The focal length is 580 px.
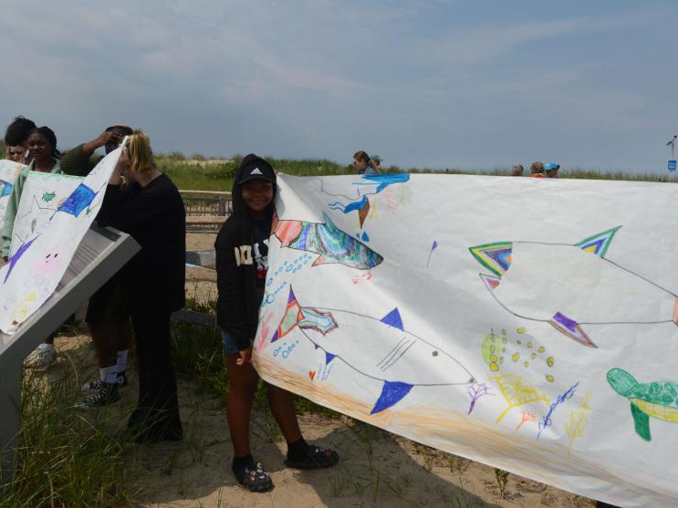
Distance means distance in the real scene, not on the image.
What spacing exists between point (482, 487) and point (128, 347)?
2.87 metres

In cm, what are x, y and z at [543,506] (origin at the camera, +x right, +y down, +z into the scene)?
(130, 160, 364)

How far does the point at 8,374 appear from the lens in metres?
2.69

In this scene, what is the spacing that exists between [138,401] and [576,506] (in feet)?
9.78

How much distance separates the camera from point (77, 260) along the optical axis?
3183 millimetres

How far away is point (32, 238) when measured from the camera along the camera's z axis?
11.4ft

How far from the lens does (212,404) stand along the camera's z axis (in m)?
4.52

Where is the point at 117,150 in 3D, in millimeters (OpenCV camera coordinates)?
(-1234, -575, 3286)

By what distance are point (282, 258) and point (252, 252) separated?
201 millimetres

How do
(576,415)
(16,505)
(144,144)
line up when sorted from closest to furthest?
(576,415), (16,505), (144,144)

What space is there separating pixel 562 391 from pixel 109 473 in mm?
2403

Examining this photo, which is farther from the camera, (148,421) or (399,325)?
(148,421)

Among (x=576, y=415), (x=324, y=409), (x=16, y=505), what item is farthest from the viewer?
(x=324, y=409)

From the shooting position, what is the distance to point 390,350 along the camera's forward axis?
2772 mm

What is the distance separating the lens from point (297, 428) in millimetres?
3726

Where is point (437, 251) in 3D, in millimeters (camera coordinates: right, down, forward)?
(495, -14, 2896)

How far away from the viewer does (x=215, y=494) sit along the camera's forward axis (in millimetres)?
3442

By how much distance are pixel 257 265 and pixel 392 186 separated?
88cm

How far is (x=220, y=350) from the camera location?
4815mm

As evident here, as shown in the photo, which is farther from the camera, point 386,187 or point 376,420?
point 386,187

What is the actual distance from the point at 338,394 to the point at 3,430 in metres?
1.56

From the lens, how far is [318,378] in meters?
2.89

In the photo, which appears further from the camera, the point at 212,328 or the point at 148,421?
the point at 212,328
